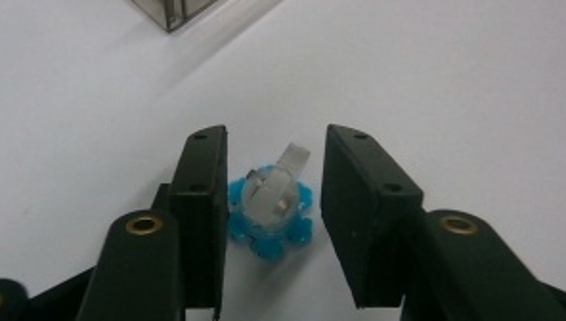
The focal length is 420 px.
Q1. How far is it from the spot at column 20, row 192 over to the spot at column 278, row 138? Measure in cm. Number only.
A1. 7.5

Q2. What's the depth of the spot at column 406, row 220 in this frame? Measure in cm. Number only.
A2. 7.6

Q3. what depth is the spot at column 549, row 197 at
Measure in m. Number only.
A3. 0.130

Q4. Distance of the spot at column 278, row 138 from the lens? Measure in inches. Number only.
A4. 5.0

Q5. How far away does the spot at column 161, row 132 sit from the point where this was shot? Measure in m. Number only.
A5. 0.122

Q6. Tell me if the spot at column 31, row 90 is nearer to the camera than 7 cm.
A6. No

